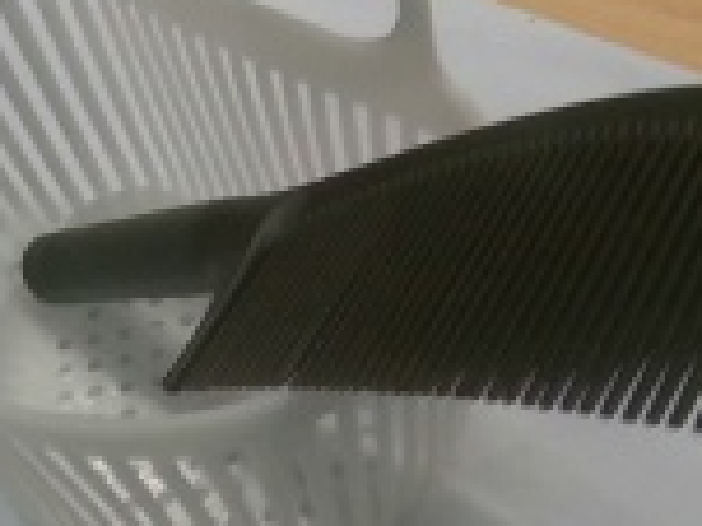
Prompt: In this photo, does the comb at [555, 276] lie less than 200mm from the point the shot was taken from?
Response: Yes.

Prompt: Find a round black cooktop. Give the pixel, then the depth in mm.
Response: The camera can't see the round black cooktop from here.

